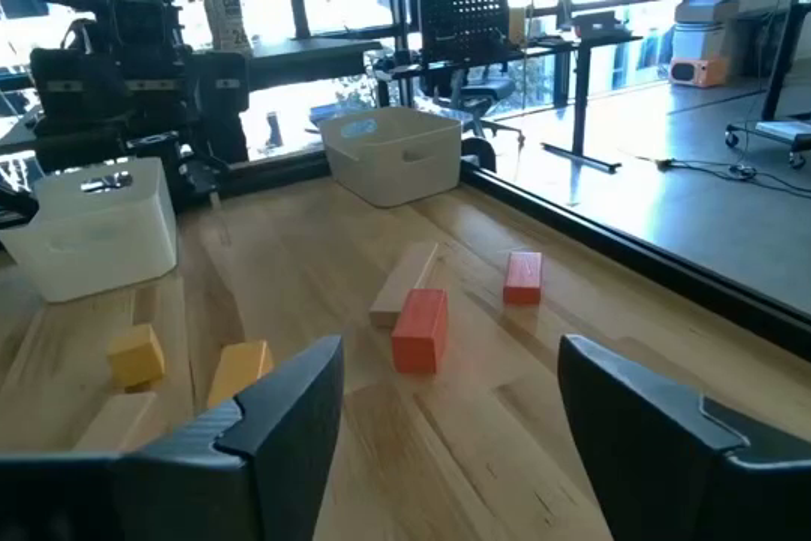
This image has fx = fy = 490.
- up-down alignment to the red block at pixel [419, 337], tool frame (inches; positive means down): 4
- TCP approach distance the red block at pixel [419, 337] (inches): 7
